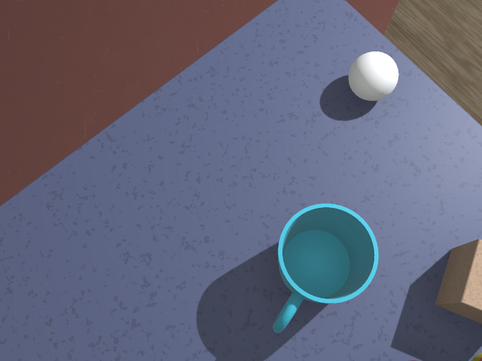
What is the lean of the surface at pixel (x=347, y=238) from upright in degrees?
4°
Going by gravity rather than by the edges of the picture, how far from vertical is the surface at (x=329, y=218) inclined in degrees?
3°
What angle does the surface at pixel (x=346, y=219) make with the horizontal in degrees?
88°
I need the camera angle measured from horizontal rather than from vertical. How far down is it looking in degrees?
73°
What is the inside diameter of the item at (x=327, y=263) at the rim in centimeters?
8cm
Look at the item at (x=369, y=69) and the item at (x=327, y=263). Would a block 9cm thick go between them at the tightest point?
yes
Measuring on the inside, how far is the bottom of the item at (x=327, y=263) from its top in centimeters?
9cm
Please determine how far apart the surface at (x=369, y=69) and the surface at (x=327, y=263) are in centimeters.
22cm
